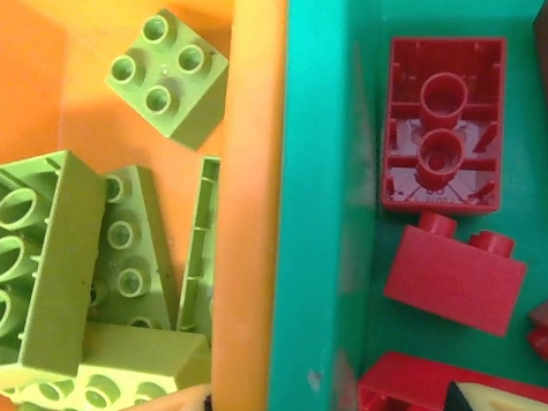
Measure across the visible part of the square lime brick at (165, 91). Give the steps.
True size ≈ 3.2 cm
Endpoints: (144, 118), (205, 43)
Size in pixels = √((205 - 144)² + (118 - 43)²) = 97 px
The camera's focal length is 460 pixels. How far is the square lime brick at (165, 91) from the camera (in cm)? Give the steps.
Distance from the camera = focal length × true size / size in pixels = 460 × 3.2 / 97 = 15.2 cm
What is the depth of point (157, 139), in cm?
16.6
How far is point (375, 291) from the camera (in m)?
0.146
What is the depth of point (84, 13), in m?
0.167
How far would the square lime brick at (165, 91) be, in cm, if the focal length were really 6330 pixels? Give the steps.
Distance from the camera = focal length × true size / size in pixels = 6330 × 3.2 / 97 = 208.8 cm
